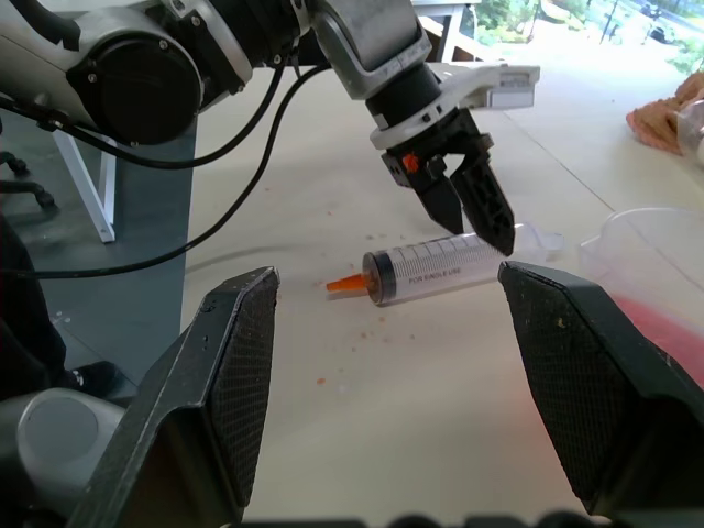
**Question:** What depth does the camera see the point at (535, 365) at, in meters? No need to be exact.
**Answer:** 0.09 m

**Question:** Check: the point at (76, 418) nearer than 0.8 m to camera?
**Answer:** yep

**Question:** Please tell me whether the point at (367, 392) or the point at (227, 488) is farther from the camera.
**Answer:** the point at (367, 392)

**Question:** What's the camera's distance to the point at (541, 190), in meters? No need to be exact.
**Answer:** 0.41 m

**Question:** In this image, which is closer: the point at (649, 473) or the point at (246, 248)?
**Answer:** the point at (649, 473)

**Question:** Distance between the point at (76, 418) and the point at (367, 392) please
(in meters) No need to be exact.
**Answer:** 0.25 m

